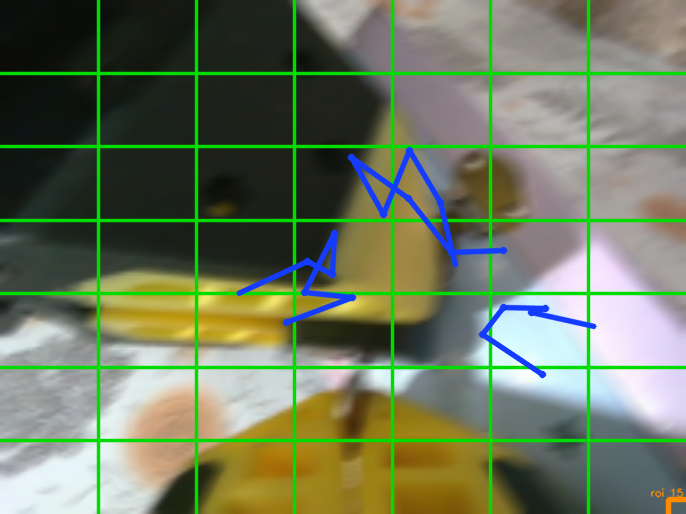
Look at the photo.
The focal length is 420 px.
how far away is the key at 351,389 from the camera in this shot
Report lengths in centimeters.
8.3 cm
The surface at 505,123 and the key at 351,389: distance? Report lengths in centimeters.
32.5 cm
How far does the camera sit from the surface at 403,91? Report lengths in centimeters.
11.8 cm
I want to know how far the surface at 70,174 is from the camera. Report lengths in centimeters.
4.5 cm
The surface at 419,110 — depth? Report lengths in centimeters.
11.3 cm
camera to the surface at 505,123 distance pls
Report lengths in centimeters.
34.7 cm
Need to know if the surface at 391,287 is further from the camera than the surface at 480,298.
no
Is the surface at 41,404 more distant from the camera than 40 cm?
no
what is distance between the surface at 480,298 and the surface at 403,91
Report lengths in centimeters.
6.1 cm
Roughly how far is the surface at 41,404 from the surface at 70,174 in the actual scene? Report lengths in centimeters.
18.2 cm
